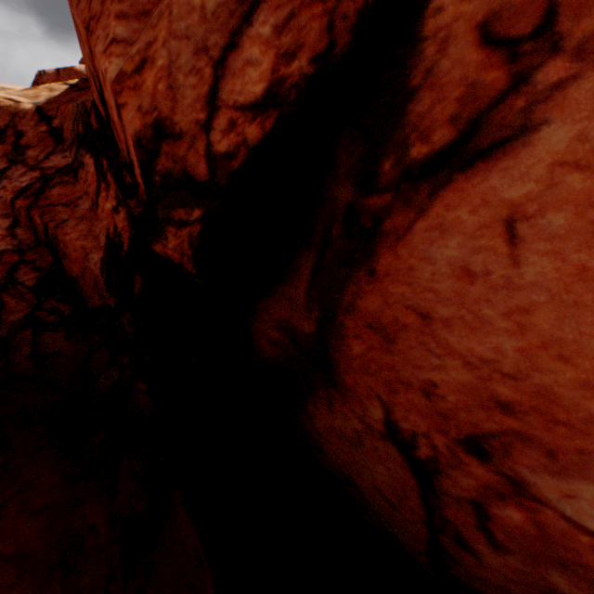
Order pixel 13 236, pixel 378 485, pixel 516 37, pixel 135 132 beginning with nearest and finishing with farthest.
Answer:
pixel 516 37, pixel 135 132, pixel 378 485, pixel 13 236

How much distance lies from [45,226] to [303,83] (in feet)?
20.2

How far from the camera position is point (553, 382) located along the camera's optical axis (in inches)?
117

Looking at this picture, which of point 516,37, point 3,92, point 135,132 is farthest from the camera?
point 3,92

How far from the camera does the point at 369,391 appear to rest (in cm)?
449

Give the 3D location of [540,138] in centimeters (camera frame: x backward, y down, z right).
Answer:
(-275, -146, 225)

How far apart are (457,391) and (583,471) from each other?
1250 mm

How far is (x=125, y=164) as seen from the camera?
17.9 feet

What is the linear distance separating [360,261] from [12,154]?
8.22 m

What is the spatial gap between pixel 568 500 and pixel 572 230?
2.72 meters

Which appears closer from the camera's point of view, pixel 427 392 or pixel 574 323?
pixel 574 323

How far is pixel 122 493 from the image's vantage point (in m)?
3.65

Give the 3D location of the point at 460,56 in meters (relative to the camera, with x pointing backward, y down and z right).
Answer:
(-3.08, -2.49, 1.70)

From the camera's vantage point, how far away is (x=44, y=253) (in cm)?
647

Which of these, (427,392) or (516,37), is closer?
(516,37)

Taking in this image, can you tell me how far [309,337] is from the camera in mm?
5363

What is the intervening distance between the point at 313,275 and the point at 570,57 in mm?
3586

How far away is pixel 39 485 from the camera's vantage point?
353cm

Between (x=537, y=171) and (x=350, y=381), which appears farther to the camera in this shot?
(x=350, y=381)

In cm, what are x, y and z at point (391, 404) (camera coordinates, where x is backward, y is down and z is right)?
(-427, 154, 135)

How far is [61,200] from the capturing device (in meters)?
6.28

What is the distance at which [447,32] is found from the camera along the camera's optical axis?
3.12m

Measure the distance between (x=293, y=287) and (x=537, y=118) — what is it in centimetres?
380
